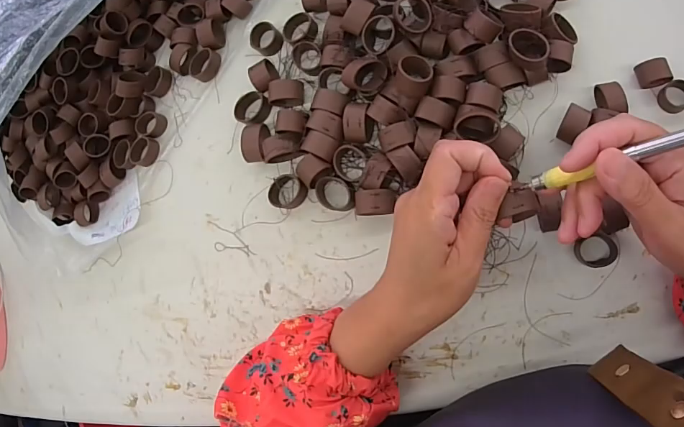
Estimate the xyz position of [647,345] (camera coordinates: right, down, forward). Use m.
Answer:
(0.246, 0.104, 0.282)

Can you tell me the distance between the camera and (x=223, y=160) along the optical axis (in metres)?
0.407

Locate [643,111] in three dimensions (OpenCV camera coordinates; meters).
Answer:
(0.239, -0.090, 0.290)

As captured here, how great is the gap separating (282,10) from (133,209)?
0.245 m

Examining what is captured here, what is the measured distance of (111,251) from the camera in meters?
0.439

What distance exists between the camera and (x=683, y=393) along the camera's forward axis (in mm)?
160

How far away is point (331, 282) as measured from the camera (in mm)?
364

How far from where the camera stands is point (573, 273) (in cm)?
30.5

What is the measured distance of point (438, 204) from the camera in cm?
23.7

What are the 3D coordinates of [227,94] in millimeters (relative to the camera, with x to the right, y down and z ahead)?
(-112, -115, 408)

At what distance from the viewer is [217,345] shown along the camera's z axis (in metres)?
0.395

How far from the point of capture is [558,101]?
1.017 feet

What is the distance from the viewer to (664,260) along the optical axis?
197 millimetres
